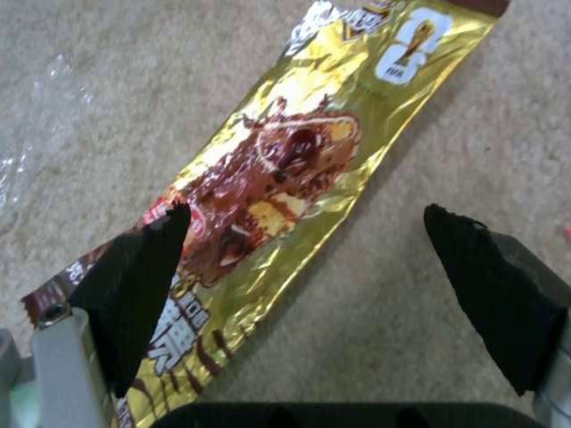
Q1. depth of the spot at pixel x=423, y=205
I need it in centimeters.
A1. ~12.2cm

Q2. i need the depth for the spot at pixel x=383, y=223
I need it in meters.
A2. ~0.122m

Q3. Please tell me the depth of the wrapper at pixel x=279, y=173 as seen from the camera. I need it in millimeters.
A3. ~122mm

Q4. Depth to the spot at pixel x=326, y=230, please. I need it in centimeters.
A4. ~11.4cm

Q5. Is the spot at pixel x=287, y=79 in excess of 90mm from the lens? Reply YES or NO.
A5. YES

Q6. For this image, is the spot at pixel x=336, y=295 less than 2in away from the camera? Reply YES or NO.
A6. NO

